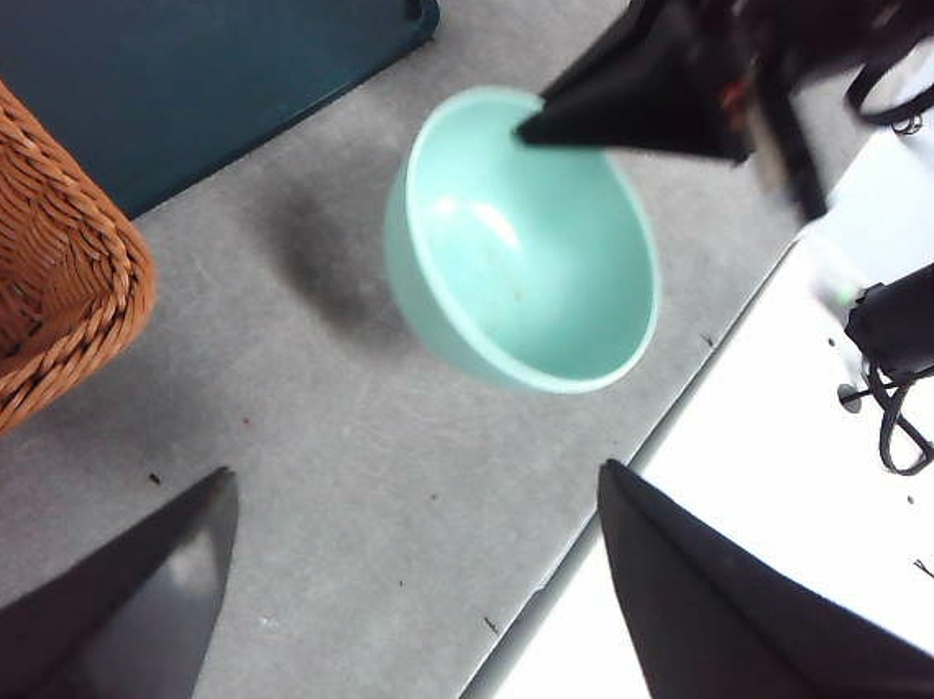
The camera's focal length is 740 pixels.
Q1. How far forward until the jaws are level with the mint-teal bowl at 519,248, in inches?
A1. About 9.4 inches.

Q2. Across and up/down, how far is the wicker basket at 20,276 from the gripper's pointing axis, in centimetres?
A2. To center the wicker basket at 20,276 on the tool axis, the gripper moves 15.9 centimetres to the left and 2.2 centimetres down.

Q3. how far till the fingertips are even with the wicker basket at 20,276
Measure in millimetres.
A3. 177 millimetres in the pointing direction.

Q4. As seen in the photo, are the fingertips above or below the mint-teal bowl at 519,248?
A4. The fingertips appear below the mint-teal bowl at 519,248 in the photo.

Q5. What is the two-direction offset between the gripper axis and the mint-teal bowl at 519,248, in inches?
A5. Go 1.8 inches to the right and 1.1 inches down.

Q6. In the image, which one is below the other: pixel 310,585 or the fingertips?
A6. In the image, pixel 310,585 is below the fingertips.

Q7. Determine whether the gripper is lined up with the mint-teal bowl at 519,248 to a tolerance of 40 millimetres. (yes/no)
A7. no

